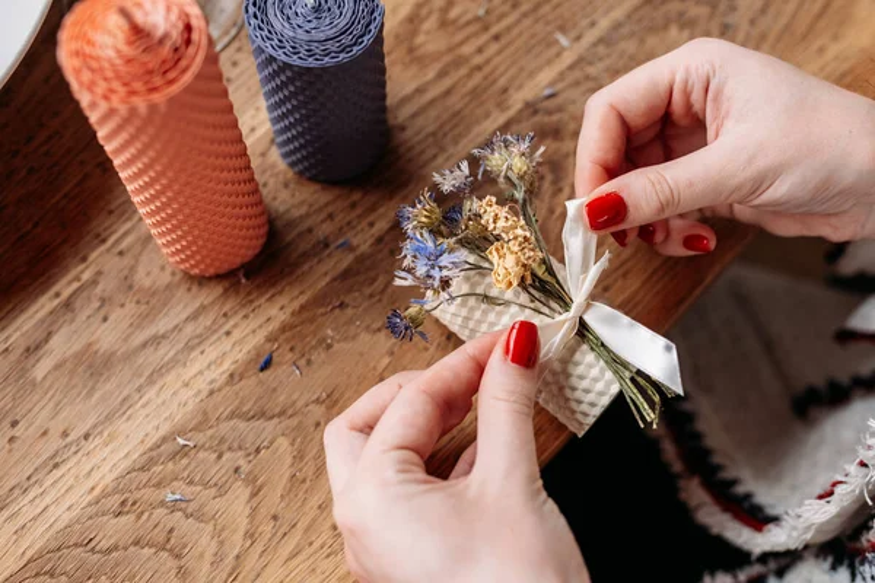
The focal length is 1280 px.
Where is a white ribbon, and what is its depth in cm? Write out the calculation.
Pixel: (601, 314)
Edge pixels: (566, 203), (678, 394)
Size in the image = sqrt((678 - 566)^2 + (394 - 203)^2) = 221 px
Actual size: about 8.9 cm
Distance = focal length * actual size / size in the image = 1280 * 8.9 / 221 = 51.5 cm
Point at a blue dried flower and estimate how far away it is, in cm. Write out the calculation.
Pixel: (429, 263)
Edge pixels: (401, 257), (461, 268)
Size in the image = sqrt((461 - 401)^2 + (268 - 257)^2) = 61 px
Actual size: about 2.4 cm
Distance = focal length * actual size / size in the image = 1280 * 2.4 / 61 = 50.4 cm
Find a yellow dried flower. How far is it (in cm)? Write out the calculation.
Pixel: (508, 245)
Edge pixels: (490, 197), (522, 282)
Size in the image = sqrt((522 - 490)^2 + (282 - 197)^2) = 91 px
Actual size: about 3.5 cm
Distance = focal length * actual size / size in the image = 1280 * 3.5 / 91 = 49.2 cm
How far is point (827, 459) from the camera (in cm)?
61.6
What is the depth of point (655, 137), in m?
0.61
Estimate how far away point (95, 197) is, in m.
0.59
